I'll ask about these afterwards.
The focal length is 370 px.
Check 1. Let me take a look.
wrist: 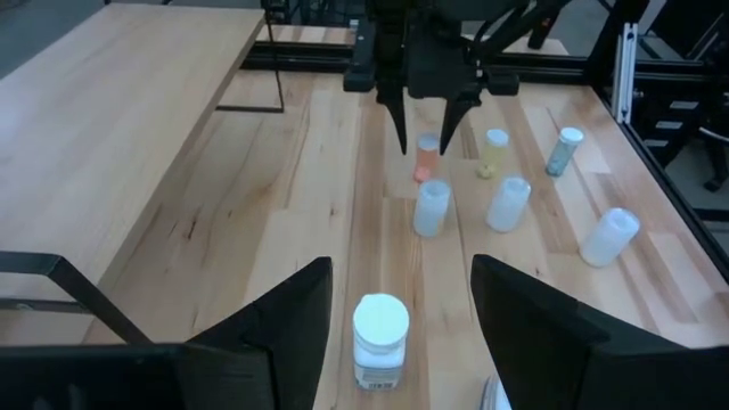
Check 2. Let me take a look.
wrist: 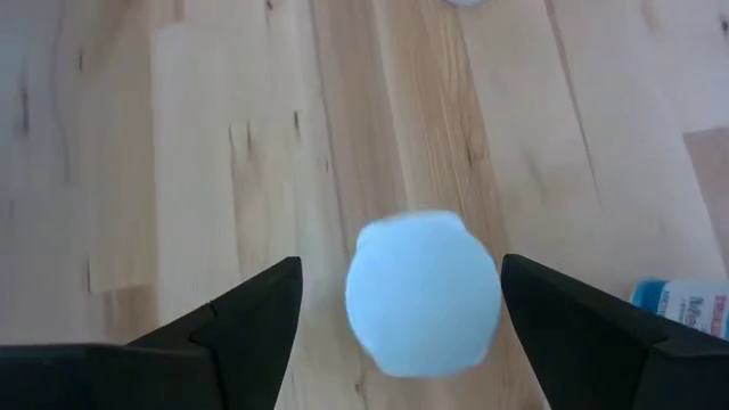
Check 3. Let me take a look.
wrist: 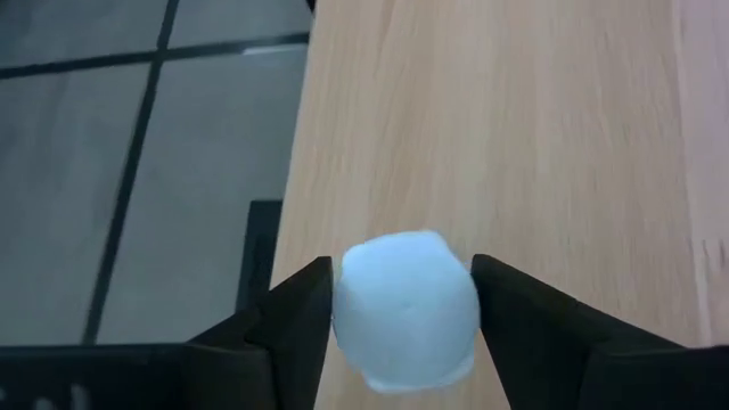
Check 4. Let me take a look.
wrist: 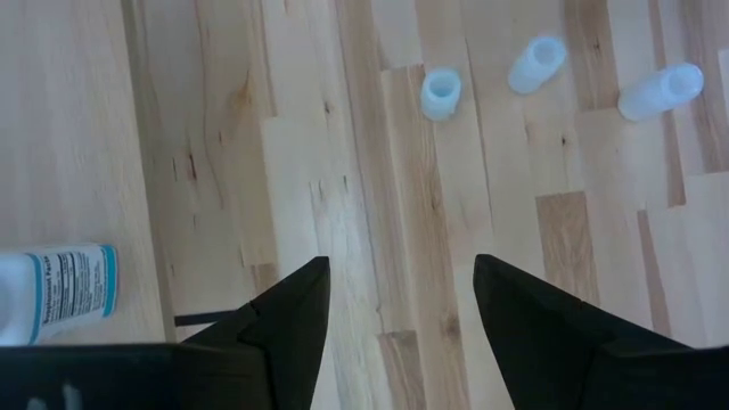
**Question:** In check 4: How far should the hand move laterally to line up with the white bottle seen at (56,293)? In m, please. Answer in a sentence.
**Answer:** The side offset from the fingertips to the white bottle seen at (56,293) works out to 0.182 m left.

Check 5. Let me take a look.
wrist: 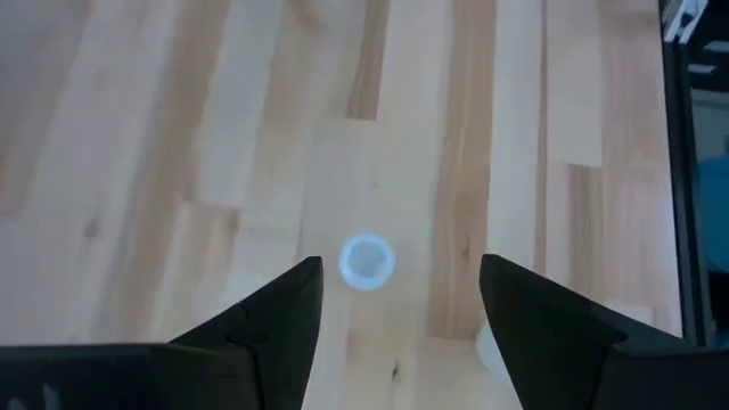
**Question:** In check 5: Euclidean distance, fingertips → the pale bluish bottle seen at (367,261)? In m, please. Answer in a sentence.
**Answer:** The distance separating the pale bluish bottle seen at (367,261) from the fingertips is 0.094 m.

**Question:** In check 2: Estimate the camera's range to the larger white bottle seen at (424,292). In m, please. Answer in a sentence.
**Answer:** The larger white bottle seen at (424,292) sits 0.089 m from the camera.

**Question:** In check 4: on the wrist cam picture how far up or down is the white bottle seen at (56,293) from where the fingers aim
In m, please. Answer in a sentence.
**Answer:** The up/down move of the end effector in its own frame that lines it up with the white bottle seen at (56,293) is 0.057 m down.

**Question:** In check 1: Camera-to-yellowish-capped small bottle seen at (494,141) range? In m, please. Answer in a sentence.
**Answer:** The yellowish-capped small bottle seen at (494,141) is at a depth of 0.438 m.

